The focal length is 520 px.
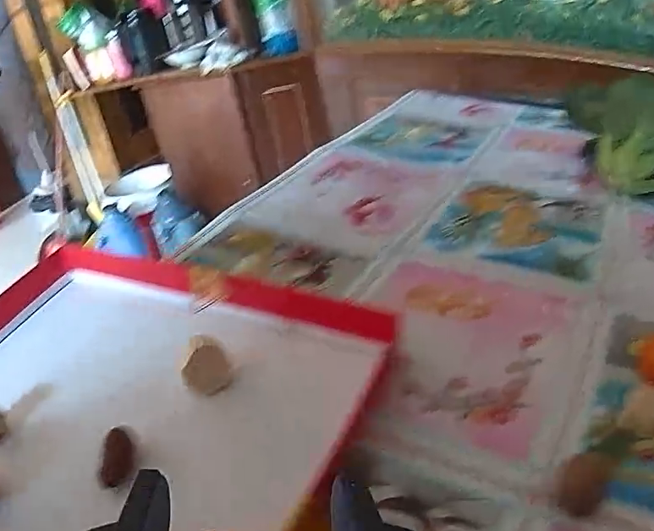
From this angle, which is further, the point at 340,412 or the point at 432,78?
the point at 432,78

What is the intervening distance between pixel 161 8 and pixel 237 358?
178.3cm

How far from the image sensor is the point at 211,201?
5.741 feet

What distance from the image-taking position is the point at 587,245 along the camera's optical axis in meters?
0.342

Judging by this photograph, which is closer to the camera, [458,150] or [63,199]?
[458,150]

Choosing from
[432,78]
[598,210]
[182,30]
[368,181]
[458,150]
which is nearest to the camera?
[598,210]

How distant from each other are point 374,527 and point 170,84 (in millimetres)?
1657

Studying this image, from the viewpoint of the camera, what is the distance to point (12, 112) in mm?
3112

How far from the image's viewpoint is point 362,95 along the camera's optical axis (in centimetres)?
144.5

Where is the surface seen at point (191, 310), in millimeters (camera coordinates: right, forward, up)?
(-84, 315, -27)

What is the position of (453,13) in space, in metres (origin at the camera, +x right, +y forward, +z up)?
(0.348, 1.232, 0.668)

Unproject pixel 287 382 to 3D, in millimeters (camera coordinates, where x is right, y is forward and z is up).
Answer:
(-20, 258, -59)

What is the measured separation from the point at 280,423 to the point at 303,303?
0.071 meters

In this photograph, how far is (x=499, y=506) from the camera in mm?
187

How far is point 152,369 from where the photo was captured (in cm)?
27.3

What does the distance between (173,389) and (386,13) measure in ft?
4.398

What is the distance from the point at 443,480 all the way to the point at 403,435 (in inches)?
1.24

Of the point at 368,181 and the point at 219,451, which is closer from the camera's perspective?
the point at 219,451

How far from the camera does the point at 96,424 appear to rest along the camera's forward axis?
0.239 m

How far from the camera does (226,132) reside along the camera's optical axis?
5.065ft

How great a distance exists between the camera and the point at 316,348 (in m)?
0.277

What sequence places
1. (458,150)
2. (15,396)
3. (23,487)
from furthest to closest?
(458,150) → (15,396) → (23,487)

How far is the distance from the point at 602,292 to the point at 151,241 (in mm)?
1649
